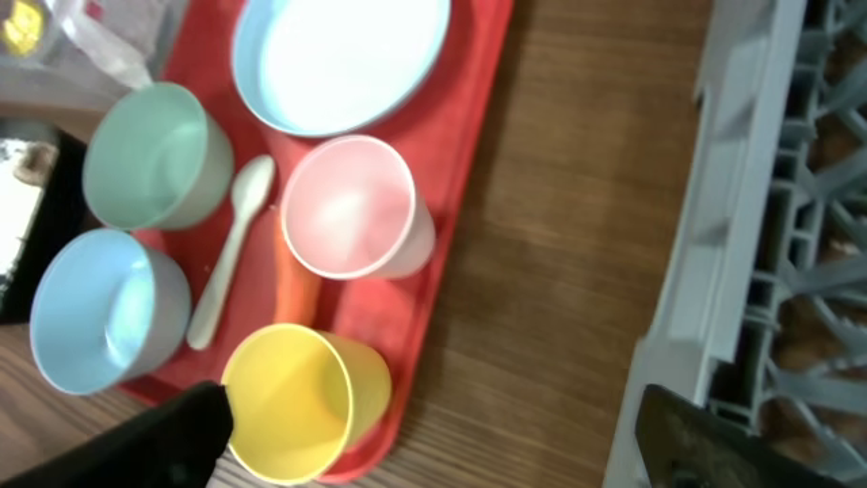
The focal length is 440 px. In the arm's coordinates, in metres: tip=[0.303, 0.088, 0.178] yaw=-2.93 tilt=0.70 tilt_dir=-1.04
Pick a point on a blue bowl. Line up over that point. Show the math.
Blue bowl: at (110, 317)
Spot straight below the gripper: (505, 367)
Gap right in the picture ≈ -0.327 m
Gap up in the picture ≈ 0.031 m
Picture right, in the arm's axes = (cos(yaw), sin(yaw)) = (cos(-2.93), sin(-2.93)) = (-0.978, -0.210)
Picture up, in the arm's axes = (-sin(yaw), cos(yaw)) = (0.210, -0.978)
Move = gap right × picture right + gap up × picture up = -0.327 × (-0.978, -0.210) + 0.031 × (0.210, -0.978) = (0.326, 0.038) m
New position = tip + move = (0.303, 0.088) + (0.326, 0.038) = (0.629, 0.126) m
Distance to move = √(0.326² + 0.038²) = 0.328 m
Already lined up (within 0.02 m)? 0.328 ≥ 0.02, so no
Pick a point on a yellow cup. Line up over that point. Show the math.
Yellow cup: at (305, 378)
Spot straight below the gripper: (505, 367)
Gap right in the picture ≈ -0.123 m
Gap up in the picture ≈ -0.008 m
Picture right, in the arm's axes = (cos(yaw), sin(yaw)) = (cos(-2.93), sin(-2.93)) = (-0.978, -0.210)
Picture up, in the arm's axes = (-sin(yaw), cos(yaw)) = (0.210, -0.978)
Move = gap right × picture right + gap up × picture up = -0.123 × (-0.978, -0.210) + (-0.008) × (0.210, -0.978) = (0.119, 0.034) m
New position = tip + move = (0.303, 0.088) + (0.119, 0.034) = (0.422, 0.122) m
Distance to move = √(0.119² + 0.034²) = 0.124 m
Already lined up (within 0.02 m)? 0.124 ≥ 0.02, so no
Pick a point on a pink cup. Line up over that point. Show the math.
Pink cup: at (356, 216)
Spot straight below the gripper: (505, 367)
Gap right in the picture ≈ -0.095 m
Gap up in the picture ≈ 0.097 m
Picture right, in the arm's axes = (cos(yaw), sin(yaw)) = (cos(-2.93), sin(-2.93)) = (-0.978, -0.210)
Picture up, in the arm's axes = (-sin(yaw), cos(yaw)) = (0.210, -0.978)
Move = gap right × picture right + gap up × picture up = -0.095 × (-0.978, -0.210) + 0.097 × (0.210, -0.978) = (0.113, -0.075) m
New position = tip + move = (0.303, 0.088) + (0.113, -0.075) = (0.416, 0.013) m
Distance to move = √(0.113² + (-0.075)²) = 0.136 m
Already lined up (within 0.02 m)? 0.136 ≥ 0.02, so no
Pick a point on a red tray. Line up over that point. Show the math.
Red tray: at (374, 311)
Spot straight below the gripper: (505, 367)
Gap right in the picture ≈ -0.089 m
Gap up in the picture ≈ 0.035 m
Picture right, in the arm's axes = (cos(yaw), sin(yaw)) = (cos(-2.93), sin(-2.93)) = (-0.978, -0.210)
Picture up, in the arm's axes = (-sin(yaw), cos(yaw)) = (0.210, -0.978)
Move = gap right × picture right + gap up × picture up = -0.089 × (-0.978, -0.210) + 0.035 × (0.210, -0.978) = (0.094, -0.016) m
New position = tip + move = (0.303, 0.088) + (0.094, -0.016) = (0.397, 0.072) m
Distance to move = √(0.094² + (-0.016)²) = 0.095 m
Already lined up (within 0.02 m)? 0.095 ≥ 0.02, so no
